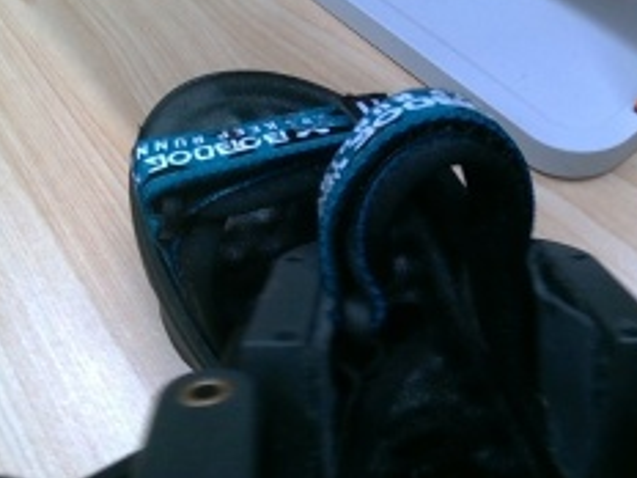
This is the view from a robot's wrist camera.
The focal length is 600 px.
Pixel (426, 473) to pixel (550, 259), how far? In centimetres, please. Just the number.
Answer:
3.7
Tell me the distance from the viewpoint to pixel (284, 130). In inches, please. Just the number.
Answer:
5.0
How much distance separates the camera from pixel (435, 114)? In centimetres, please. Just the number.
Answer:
8.7
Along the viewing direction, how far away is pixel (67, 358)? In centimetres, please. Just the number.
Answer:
17.9
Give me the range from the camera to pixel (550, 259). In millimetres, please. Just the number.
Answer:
89
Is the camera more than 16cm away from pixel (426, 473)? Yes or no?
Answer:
No
